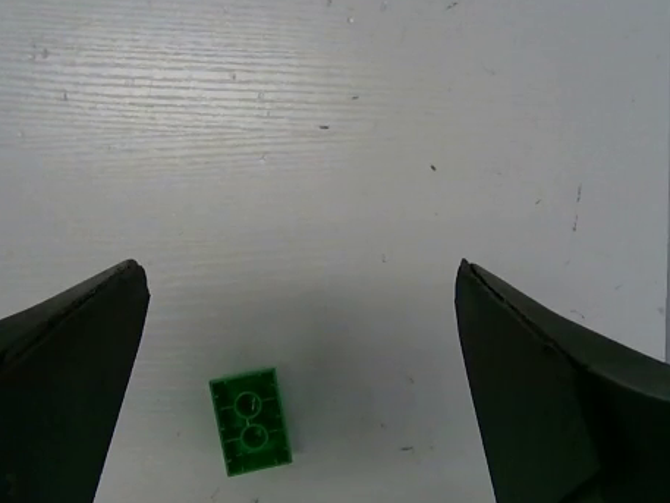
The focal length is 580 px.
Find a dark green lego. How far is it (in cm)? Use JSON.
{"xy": [247, 401], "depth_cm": 27.6}
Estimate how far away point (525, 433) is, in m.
0.10
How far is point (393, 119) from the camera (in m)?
0.30
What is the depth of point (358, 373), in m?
0.30
